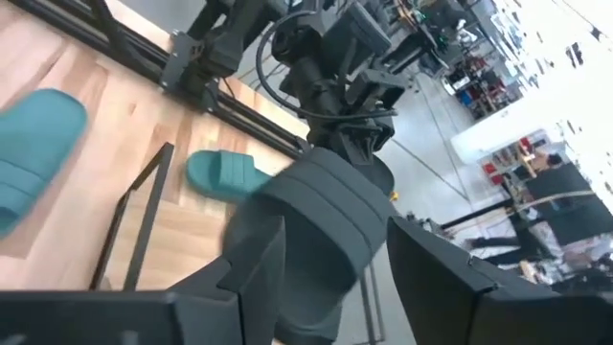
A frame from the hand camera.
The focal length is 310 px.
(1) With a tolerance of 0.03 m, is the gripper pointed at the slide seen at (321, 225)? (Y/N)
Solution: N.
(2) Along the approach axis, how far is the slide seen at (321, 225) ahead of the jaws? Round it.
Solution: 0.08 m.
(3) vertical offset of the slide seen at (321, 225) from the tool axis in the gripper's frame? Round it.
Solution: Down: 0.05 m.
